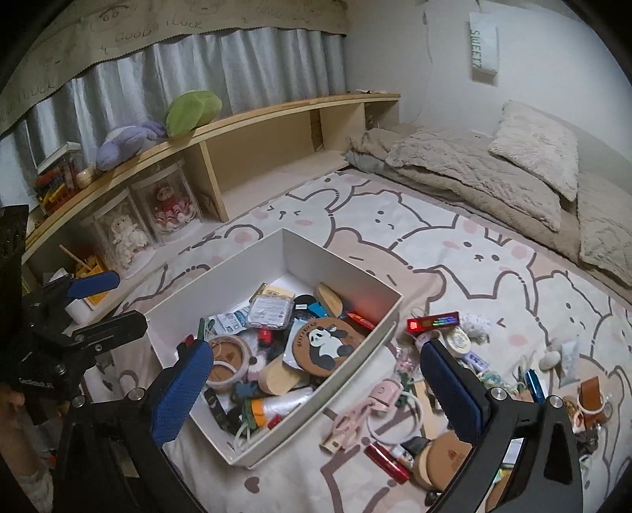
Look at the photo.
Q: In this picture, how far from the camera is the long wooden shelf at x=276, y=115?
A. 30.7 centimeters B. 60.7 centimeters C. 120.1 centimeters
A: B.
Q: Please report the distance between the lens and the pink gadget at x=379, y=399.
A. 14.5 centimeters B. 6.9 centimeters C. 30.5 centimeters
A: C.
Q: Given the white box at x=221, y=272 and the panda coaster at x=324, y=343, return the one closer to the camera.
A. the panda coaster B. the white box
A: A.
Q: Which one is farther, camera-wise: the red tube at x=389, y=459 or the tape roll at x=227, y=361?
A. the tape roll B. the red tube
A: A.
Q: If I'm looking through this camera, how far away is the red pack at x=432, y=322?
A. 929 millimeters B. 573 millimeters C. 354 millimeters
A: C.
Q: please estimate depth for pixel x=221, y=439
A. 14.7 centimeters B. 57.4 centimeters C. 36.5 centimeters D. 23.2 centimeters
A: D.
